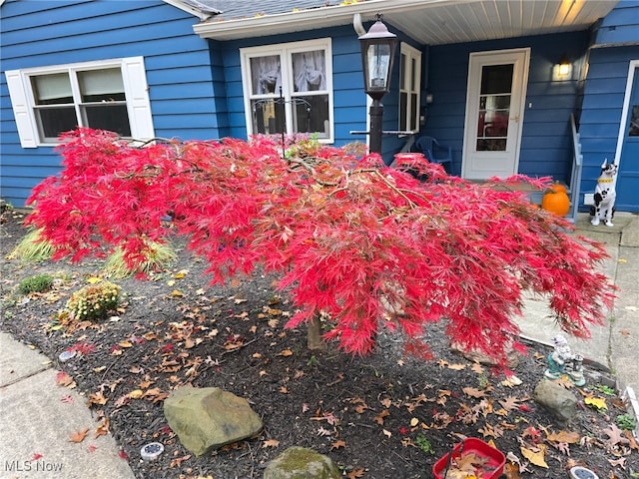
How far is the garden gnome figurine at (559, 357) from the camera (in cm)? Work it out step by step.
Edge pixels: (563, 335), (549, 378)
Real size ≈ 27.8 cm
Size in pixels = √((563 - 549)² + (378 - 335)²) = 45 px
Focal length ≈ 420 px
Depth = focal length × real size / size in pixels = 420 × 27.8 / 45 = 259.5 cm
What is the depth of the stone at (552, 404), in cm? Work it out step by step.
Edge pixels: (537, 383), (575, 416)
Real size ≈ 27.4 cm
Size in pixels = √((575 - 537)² + (416 - 383)²) = 50 px
Depth = focal length × real size / size in pixels = 420 × 27.4 / 50 = 230.2 cm
